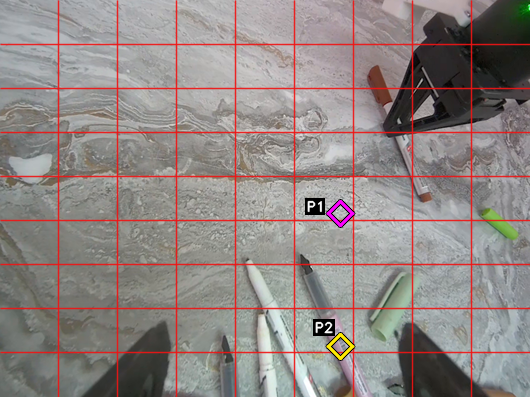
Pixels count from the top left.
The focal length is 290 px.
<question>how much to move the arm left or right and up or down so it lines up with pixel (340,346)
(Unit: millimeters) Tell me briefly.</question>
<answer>It needs 40 mm to the right and 99 mm down.</answer>
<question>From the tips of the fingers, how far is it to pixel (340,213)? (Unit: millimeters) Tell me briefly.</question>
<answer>162 mm from the fingertips.</answer>
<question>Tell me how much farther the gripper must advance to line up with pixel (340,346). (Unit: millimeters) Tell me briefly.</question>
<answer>66 mm ahead.</answer>
